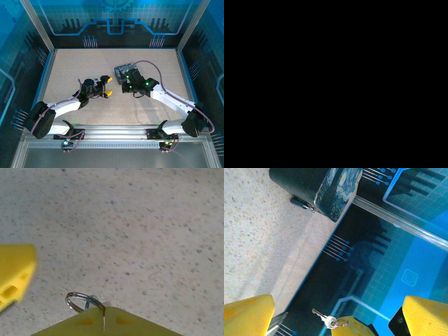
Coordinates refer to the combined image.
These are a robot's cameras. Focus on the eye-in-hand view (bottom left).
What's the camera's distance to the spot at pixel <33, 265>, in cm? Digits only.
16.6
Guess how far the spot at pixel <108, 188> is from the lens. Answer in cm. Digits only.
27.2
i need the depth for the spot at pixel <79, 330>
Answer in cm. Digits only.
7.6
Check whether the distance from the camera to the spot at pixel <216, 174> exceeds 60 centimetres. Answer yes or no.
no
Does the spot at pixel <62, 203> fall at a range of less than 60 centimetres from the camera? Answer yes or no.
yes
